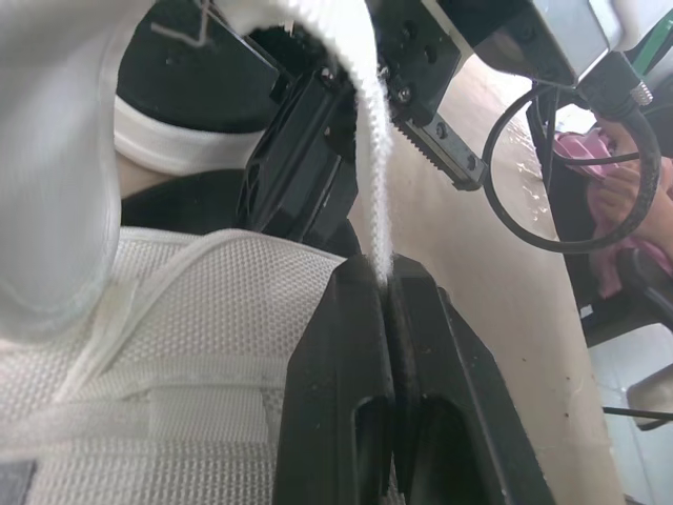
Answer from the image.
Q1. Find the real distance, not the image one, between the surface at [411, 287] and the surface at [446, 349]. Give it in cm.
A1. approximately 1.5 cm

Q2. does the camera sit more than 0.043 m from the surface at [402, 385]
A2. yes

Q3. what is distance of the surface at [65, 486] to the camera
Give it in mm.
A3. approximately 65 mm

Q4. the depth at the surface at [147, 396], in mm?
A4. approximately 76 mm

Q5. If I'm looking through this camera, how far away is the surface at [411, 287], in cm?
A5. approximately 7.4 cm

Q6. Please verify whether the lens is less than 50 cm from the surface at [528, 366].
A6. yes

